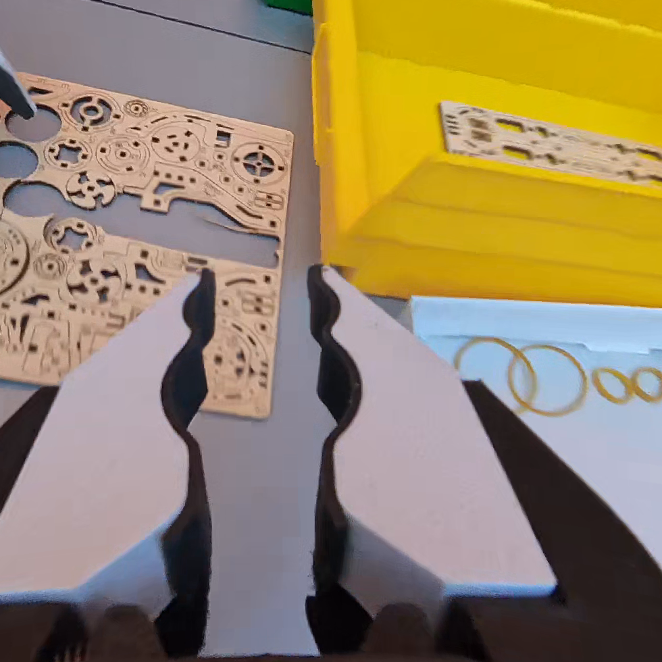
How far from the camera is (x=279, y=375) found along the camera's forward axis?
23.8cm

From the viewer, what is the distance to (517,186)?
189 mm

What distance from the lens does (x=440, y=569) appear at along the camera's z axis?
0.067m

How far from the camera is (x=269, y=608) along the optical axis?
7.70 inches

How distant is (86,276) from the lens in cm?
22.5

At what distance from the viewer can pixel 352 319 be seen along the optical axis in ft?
0.370

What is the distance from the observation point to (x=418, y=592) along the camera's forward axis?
66 mm

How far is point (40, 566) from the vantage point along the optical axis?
0.063m

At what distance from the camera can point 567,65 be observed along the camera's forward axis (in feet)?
1.241
